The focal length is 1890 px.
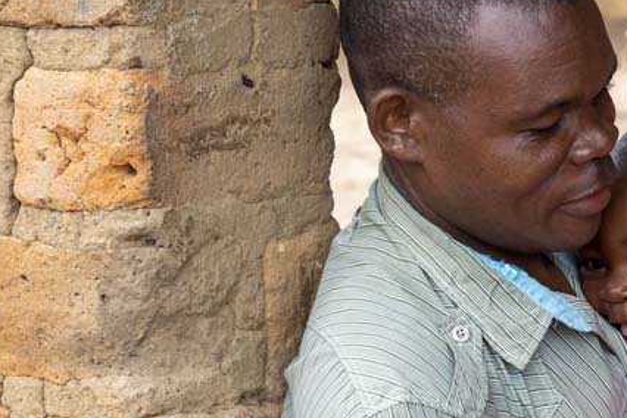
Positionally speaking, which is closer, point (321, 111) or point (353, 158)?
point (321, 111)

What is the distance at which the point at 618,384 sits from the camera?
252cm

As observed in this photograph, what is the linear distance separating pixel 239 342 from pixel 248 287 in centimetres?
7

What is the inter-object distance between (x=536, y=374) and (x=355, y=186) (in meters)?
7.21

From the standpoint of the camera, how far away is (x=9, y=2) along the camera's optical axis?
239cm

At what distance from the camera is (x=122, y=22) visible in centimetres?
232

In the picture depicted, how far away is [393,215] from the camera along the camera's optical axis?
248cm

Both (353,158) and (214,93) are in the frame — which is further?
(353,158)

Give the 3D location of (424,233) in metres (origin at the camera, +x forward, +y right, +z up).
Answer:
(2.44, 0.14, -0.03)

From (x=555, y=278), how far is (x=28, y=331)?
2.37 feet

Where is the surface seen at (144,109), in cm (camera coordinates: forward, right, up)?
(232, -21, 12)

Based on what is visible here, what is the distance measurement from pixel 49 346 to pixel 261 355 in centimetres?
30

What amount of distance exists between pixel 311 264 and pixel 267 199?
4.8 inches

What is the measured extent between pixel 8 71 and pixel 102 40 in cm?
15

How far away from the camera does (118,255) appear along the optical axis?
2.34m

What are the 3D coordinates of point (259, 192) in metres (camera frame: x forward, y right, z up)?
(2.54, -0.07, 0.02)

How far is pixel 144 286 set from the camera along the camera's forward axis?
2.36m

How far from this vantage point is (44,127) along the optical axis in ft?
7.80

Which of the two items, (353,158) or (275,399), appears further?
(353,158)

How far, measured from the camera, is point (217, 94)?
2.45 m

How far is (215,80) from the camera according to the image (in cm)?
245
